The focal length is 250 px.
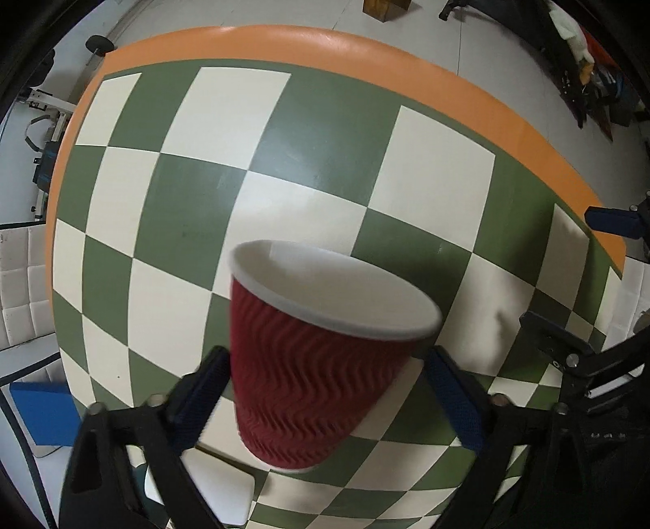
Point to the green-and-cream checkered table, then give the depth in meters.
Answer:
[431, 163], 0.125 meters

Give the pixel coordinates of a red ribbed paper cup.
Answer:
(321, 366)

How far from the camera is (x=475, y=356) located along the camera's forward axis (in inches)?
5.70

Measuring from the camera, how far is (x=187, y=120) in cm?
12.1

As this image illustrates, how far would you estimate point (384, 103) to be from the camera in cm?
11.9

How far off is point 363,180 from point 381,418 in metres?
0.16

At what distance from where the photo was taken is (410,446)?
159mm

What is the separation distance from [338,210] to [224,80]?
0.393 feet

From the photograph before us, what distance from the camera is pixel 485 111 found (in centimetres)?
11.6

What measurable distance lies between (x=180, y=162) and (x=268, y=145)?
6.0cm

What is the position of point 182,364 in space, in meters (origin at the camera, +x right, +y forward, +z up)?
(-0.103, 0.149, -0.063)

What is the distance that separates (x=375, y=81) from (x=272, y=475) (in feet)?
1.02

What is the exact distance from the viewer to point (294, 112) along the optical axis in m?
0.12

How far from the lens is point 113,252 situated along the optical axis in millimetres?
136

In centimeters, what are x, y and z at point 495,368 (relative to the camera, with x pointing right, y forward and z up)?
(12.8, 14.7, -7.0)

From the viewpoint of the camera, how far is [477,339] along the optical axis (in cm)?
14.3

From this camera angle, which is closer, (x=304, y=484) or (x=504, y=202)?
(x=504, y=202)

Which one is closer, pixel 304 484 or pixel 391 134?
pixel 391 134
